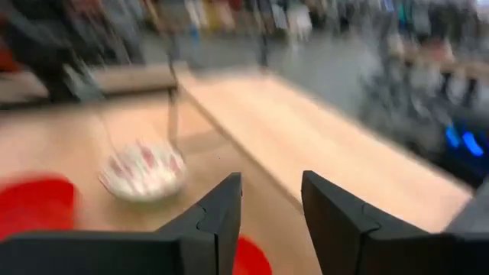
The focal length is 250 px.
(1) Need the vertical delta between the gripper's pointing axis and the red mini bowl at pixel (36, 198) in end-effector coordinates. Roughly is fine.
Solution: down: 14 centimeters
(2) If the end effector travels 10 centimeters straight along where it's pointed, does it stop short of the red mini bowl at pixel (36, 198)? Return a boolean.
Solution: true
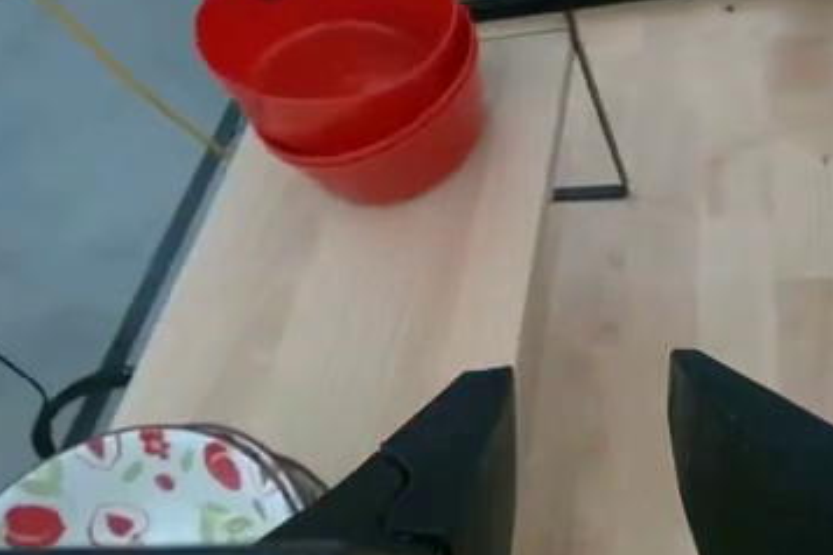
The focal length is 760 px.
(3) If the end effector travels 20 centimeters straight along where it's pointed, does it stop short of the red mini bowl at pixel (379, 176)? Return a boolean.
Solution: true
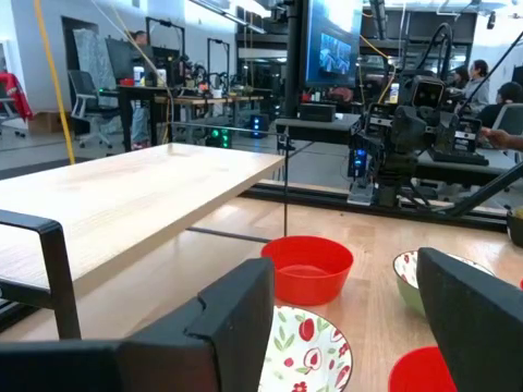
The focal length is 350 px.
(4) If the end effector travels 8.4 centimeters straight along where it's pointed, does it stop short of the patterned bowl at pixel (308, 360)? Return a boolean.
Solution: true
